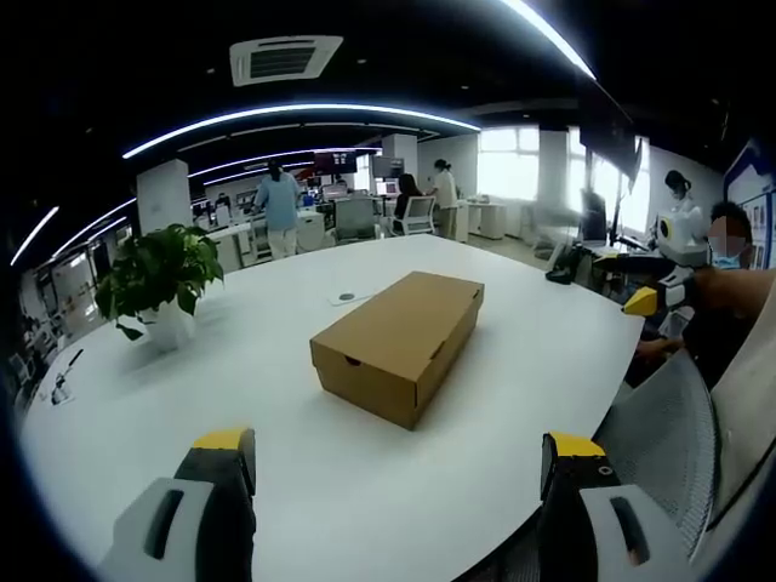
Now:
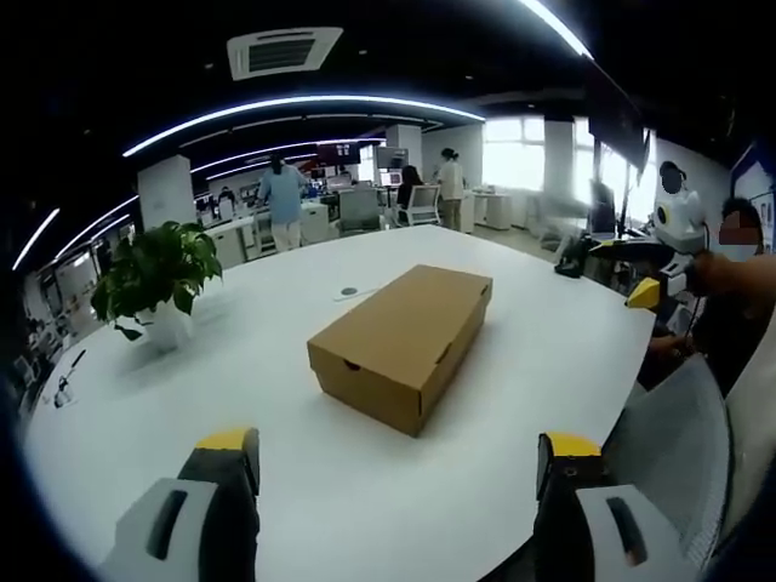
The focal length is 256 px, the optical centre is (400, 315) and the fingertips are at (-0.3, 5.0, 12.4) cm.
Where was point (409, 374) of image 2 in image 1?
[406, 368]
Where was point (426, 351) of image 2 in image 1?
[421, 348]
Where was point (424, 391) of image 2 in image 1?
[420, 383]
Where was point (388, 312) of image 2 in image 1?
[386, 313]
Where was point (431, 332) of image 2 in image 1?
[425, 332]
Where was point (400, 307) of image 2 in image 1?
[397, 309]
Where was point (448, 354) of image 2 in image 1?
[441, 351]
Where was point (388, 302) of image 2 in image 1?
[385, 305]
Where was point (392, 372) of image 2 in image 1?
[390, 366]
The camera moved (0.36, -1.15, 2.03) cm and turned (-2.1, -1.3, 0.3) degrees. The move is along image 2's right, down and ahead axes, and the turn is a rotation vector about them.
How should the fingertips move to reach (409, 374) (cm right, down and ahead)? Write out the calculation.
Same point in image 1: (406, 368)
Lens distortion: small
Without the rotation = (406, 368) rotated by (2.1, 1.3, -0.3) degrees = (412, 358)
Shift in y = 358 - 374 = -16 px
Pixels from centre = 358 - 315 = 43 px
Depth = (focal length * move down - pixels from centre * move ahead) / shift = (256 * (-1.15) - 43 * 2.03) / (-16) = (-294.4 - 87.29) / (-16) = -381.69 / (-16) = 23.9 cm
Right of the camera = (x - centre x) * depth / focal length = (409 - 400) * 23.9 / 256 = 0.8 cm
Down from the camera = (y - centre y) * depth / focal length = (374 - 315) * 23.9 / 256 = 5.5 cm
Offset = (right, down, depth) - fingertips = (0.8, 5.5, 23.9) - (-0.3, 5.0, 12.4) = (1.1, 0.5, 11.5) cm
Between the fingers? no
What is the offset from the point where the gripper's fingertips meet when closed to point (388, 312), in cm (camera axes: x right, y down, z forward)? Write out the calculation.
Same point in image 1: (386, 313)
Lens distortion: small
Without the rotation = (386, 313) rotated by (2.1, 1.3, -0.3) degrees = (392, 304)
Shift in y = 304 - 312 = -8 px, too small to triangulate
Depth by eye ~ 34.9 cm
Right of the camera = (x - centre x) * depth / focal length = (388 - 400) * 34.9 / 256 = -1.6 cm
Down from the camera = (y - centre y) * depth / focal length = (312 - 315) * 34.9 / 256 = -0.4 cm
Offset = (right, down, depth) - fingertips = (-1.6, -0.4, 34.9) - (-0.3, 5.0, 12.4) = (-1.3, -5.4, 22.5) cm
Between the fingers? no
